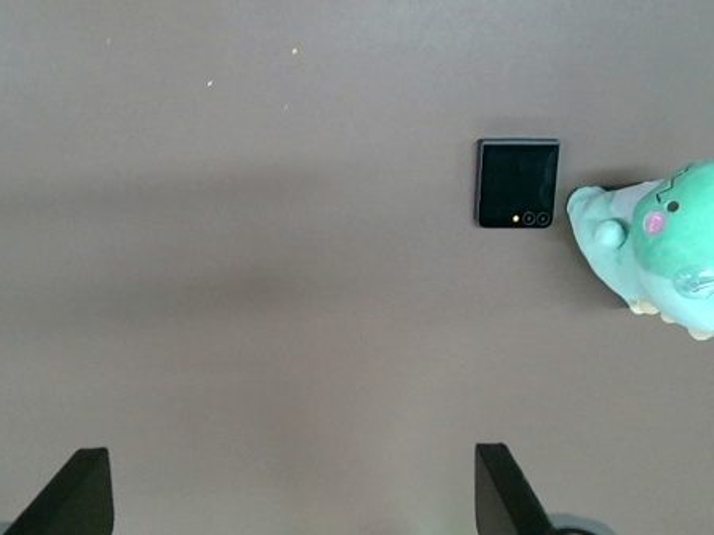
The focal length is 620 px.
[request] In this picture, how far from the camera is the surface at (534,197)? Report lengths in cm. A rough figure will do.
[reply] Estimated at 58 centimetres.
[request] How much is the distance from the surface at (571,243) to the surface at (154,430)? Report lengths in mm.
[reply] Roughly 468 millimetres in a straight line.
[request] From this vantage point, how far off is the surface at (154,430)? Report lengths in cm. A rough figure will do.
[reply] Roughly 66 centimetres.
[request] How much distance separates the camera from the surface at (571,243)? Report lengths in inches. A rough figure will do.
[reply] Depth: 24 inches.
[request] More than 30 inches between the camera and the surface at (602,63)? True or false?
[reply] False
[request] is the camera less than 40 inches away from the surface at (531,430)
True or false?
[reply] True
